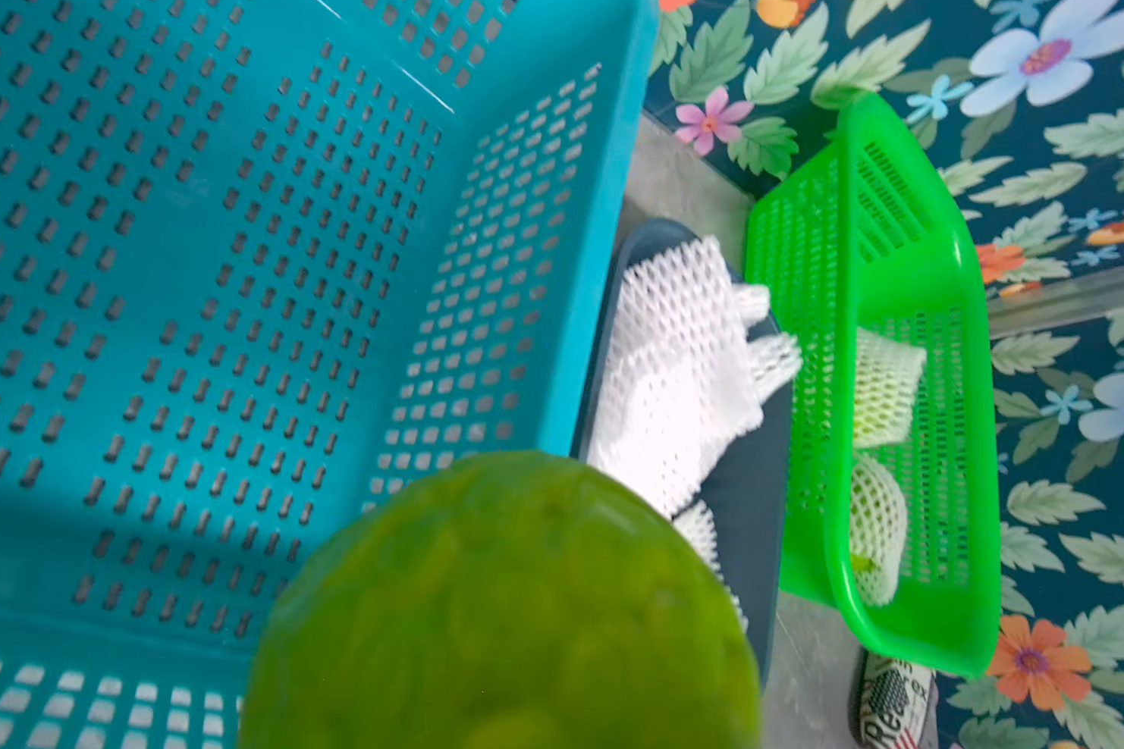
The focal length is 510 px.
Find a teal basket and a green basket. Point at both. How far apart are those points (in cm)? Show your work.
Teal basket: at (207, 233), depth ≈ 20.9 cm
Green basket: at (844, 236), depth ≈ 33.3 cm
Difference across the image ≈ 34.9 cm
Depth difference = 33.3 − 20.9 = 12.4 cm
Distance = √(difference across the image² + depth difference²) = √(34.9² + 12.4²) = 37.0 cm
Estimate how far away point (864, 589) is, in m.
0.353
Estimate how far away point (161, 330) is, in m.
0.196
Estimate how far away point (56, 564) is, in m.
0.173
